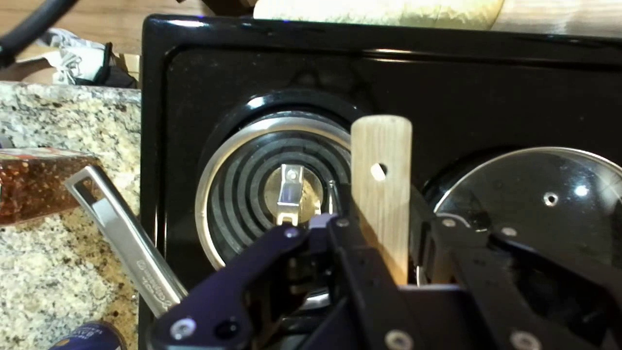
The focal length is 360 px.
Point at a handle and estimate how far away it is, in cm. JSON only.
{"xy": [161, 288], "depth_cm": 22.4}
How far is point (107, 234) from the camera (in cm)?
22.3
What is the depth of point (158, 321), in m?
0.08
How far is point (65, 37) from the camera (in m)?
1.12
